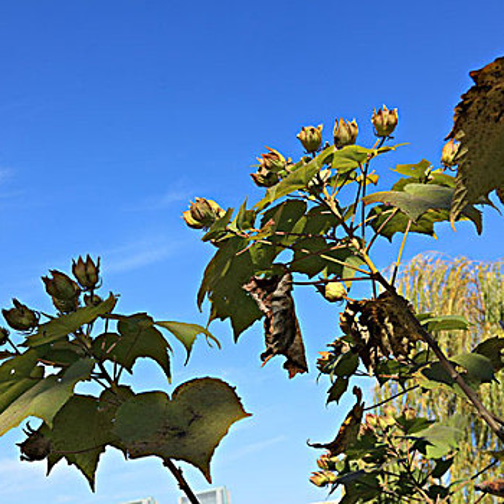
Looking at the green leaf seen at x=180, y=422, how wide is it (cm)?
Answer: 10.3 cm
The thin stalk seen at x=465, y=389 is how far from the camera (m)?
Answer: 1.005 m
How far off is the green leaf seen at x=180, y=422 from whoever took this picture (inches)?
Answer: 34.0 in
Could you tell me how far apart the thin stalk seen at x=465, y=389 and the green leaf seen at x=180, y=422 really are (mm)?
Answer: 296 mm
